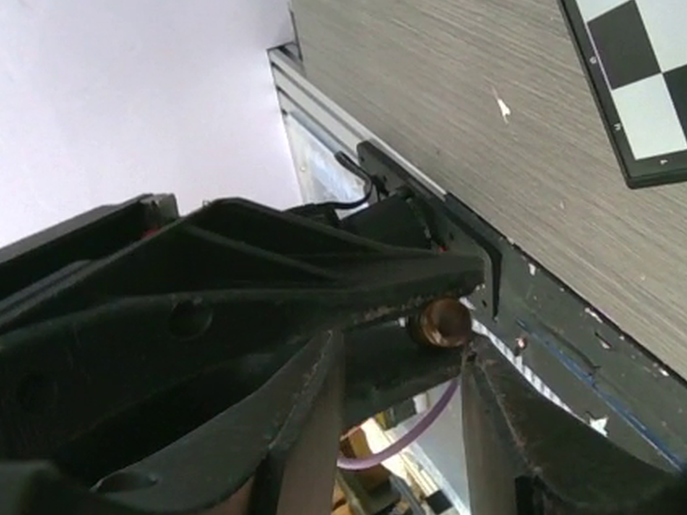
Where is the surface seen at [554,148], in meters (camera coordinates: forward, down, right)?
(0.382, -0.061, 0.119)

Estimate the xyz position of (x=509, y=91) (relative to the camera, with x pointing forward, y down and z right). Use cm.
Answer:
(39.9, -9.7, 9.8)

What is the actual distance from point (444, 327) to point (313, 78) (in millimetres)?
558

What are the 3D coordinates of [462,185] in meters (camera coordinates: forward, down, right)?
(0.503, -0.052, 0.088)

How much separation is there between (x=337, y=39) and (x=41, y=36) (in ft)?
0.918

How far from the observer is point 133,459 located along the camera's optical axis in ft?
0.556

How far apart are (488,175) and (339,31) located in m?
0.210

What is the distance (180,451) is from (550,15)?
31.9cm

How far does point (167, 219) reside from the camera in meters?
0.200

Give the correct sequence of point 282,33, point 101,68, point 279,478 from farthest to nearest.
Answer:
1. point 282,33
2. point 101,68
3. point 279,478

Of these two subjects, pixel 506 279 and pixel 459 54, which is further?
pixel 506 279

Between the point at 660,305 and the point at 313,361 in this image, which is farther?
the point at 660,305

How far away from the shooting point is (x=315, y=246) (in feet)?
0.650

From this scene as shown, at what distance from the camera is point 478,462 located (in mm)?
99

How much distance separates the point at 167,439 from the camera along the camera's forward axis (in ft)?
0.582

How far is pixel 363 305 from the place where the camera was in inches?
6.55

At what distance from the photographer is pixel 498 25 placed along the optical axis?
0.381 metres

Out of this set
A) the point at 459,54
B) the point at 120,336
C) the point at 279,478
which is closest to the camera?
the point at 279,478

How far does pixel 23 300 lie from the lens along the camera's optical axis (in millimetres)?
147

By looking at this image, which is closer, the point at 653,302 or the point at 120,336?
the point at 120,336

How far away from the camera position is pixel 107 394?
138 mm

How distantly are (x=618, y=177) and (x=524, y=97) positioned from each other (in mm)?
77

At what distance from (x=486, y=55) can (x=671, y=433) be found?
0.807ft
